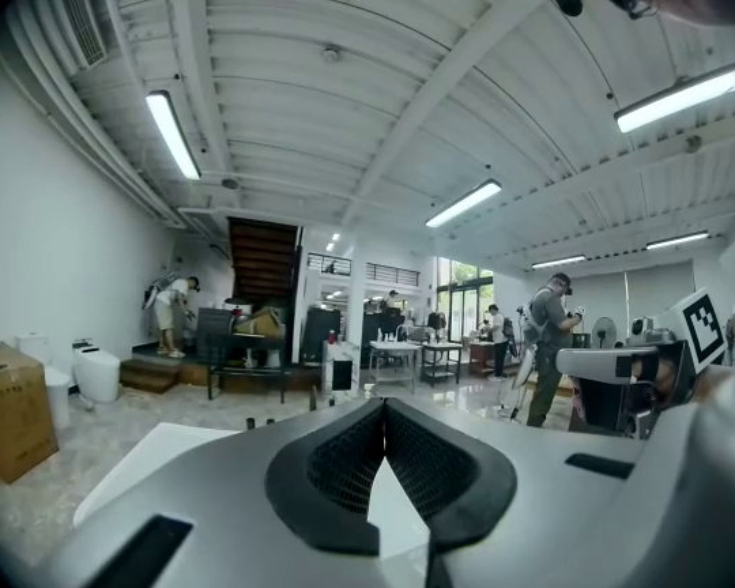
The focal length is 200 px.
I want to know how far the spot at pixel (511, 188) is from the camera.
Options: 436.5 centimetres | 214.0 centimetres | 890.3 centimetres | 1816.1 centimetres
214.0 centimetres
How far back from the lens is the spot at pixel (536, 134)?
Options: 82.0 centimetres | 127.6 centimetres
127.6 centimetres
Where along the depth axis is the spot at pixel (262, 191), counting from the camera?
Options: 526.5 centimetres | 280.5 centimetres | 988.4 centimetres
280.5 centimetres
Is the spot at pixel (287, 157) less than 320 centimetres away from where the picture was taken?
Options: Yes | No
Yes
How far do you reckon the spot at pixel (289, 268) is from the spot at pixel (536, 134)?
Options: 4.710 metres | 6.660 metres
4.710 metres
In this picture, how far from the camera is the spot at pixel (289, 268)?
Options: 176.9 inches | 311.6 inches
176.9 inches
